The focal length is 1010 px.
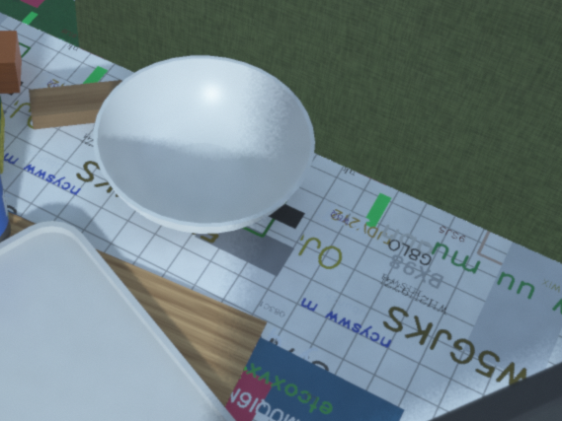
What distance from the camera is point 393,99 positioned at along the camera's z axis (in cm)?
101.3

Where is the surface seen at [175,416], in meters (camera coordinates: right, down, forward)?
(-0.066, 0.129, 0.632)

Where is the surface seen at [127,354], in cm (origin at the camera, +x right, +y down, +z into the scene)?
(-9.9, 9.4, 65.4)

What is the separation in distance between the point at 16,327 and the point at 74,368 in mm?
49

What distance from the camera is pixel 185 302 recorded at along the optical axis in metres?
0.684

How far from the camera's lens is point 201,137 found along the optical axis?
0.766m

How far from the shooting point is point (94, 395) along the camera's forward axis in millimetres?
635

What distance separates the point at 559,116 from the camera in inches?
36.69

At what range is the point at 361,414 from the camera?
652 millimetres

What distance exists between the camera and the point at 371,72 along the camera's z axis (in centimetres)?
99.9

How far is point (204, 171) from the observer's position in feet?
2.456

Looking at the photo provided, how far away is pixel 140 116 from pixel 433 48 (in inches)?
12.63

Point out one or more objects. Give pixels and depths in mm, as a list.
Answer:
- bowl [203, 143]: 764 mm
- block [68, 104]: 759 mm
